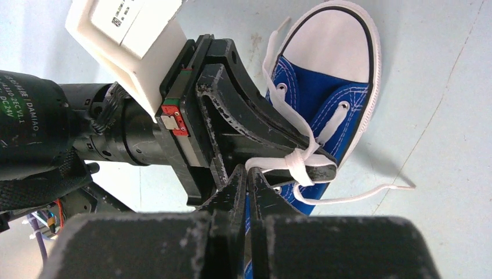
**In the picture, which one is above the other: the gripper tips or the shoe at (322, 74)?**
In the picture, the shoe at (322, 74) is above the gripper tips.

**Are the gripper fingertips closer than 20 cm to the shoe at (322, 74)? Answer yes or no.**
Yes

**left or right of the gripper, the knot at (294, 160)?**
Right, as far as I can tell.

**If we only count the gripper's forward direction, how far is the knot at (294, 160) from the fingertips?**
1.3 cm ahead.

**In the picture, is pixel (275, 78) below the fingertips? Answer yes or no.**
No.

